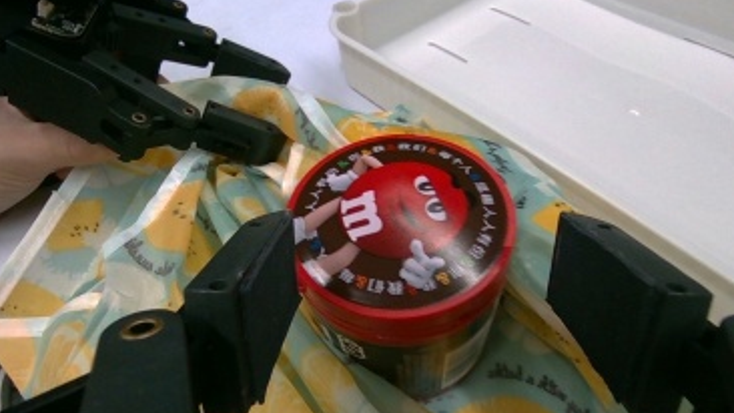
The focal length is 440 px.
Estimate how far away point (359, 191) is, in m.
0.12
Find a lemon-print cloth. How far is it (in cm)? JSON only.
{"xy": [137, 221], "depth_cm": 16.1}
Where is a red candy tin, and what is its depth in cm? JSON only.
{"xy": [404, 207], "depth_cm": 11.8}
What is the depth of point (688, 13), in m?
0.28
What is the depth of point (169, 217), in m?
0.16
